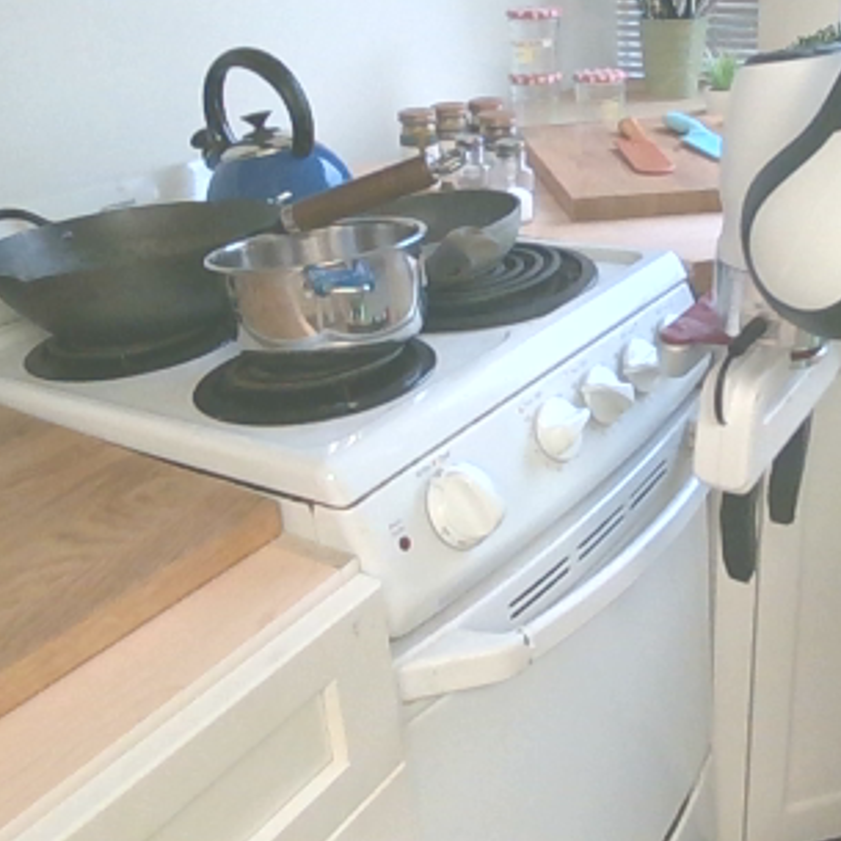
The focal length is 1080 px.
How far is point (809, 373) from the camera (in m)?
0.732
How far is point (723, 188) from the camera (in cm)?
65.9
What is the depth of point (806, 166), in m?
0.523
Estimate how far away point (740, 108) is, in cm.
63.3
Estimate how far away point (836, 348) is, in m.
0.784
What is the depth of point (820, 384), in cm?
76.3
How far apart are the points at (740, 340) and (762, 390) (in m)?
0.032
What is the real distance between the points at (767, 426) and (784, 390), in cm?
3.9
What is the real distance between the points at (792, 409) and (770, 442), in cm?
4.3
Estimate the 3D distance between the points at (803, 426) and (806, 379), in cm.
5.6
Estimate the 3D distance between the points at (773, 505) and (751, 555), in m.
0.094
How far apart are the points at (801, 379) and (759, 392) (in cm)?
8.8
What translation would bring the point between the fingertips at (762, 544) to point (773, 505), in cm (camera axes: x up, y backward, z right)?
2.3, -3.1, 1.4
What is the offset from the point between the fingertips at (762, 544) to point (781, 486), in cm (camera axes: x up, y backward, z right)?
3.9, -2.2, 1.8
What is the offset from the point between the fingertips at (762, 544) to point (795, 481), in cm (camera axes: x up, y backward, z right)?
4.4, -1.4, 2.7
